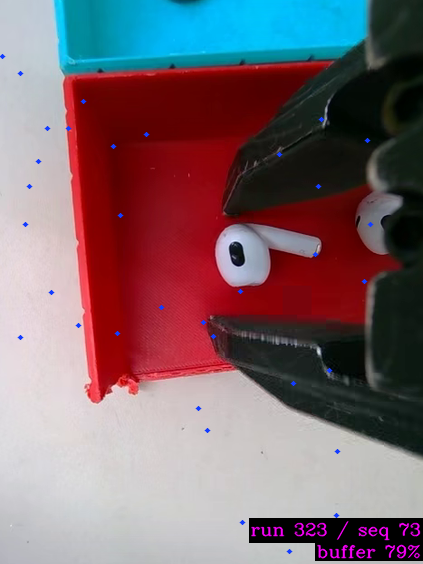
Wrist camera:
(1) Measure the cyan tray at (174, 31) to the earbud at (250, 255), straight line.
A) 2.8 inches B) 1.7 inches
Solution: A
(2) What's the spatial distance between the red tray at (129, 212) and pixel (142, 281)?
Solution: 0.8 inches
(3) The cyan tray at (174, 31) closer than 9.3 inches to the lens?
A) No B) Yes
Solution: B
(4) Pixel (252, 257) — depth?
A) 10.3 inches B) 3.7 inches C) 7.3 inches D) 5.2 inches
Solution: B
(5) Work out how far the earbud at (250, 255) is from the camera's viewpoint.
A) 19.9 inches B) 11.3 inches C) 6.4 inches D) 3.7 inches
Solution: D
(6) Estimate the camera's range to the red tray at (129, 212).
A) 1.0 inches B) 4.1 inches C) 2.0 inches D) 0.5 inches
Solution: B
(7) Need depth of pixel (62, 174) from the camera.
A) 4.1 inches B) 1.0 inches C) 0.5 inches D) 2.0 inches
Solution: A
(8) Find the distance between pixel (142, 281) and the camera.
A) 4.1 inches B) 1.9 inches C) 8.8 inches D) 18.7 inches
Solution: A
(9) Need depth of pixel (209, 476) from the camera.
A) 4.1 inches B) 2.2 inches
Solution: A
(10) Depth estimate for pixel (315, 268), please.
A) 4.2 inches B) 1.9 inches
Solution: A
